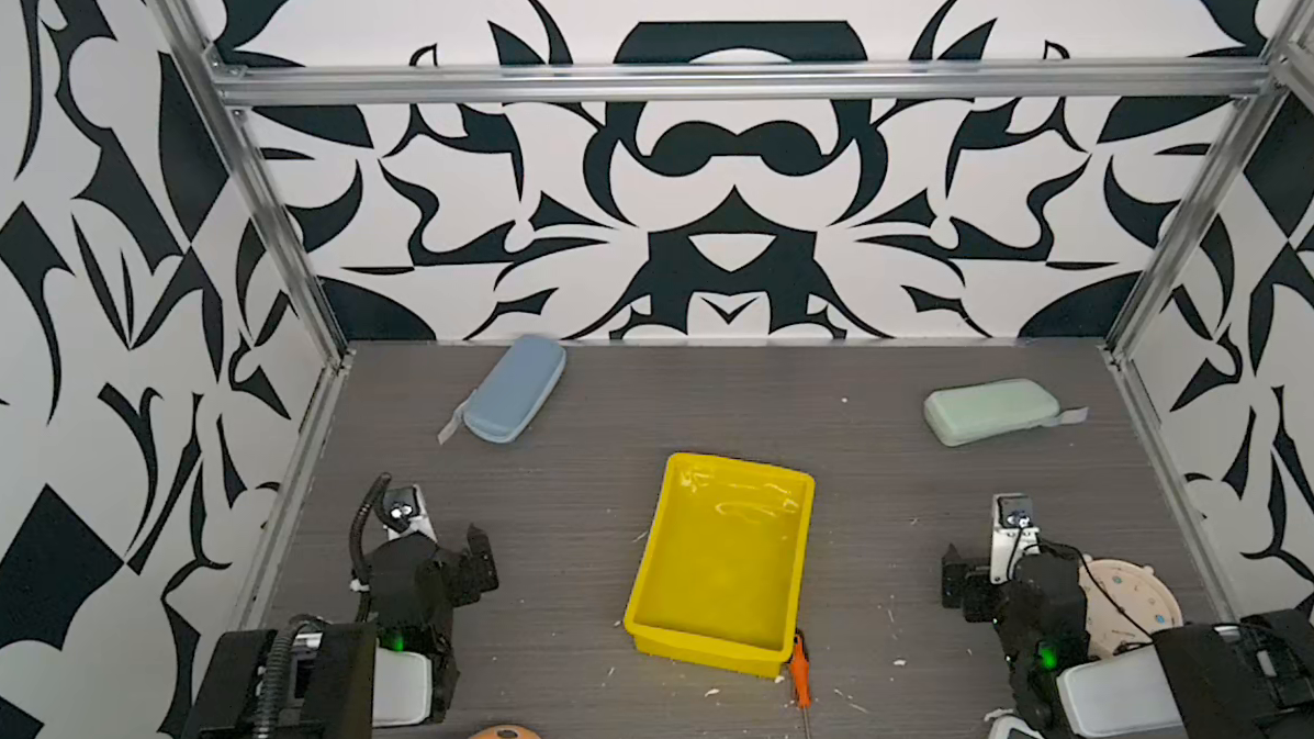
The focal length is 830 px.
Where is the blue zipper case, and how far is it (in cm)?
(505, 401), 113.9 cm
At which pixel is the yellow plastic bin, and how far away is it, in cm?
(719, 585), 97.9 cm
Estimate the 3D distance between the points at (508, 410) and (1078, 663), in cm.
74.7
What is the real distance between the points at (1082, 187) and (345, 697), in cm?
104.0
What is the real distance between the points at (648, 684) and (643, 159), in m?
0.639
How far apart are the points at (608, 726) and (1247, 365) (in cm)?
86.8
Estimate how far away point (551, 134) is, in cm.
102.3
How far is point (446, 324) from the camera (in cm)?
126.1
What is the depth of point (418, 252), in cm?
115.9
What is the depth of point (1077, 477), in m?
1.118
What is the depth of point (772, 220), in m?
1.120
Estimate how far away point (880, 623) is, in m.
0.962
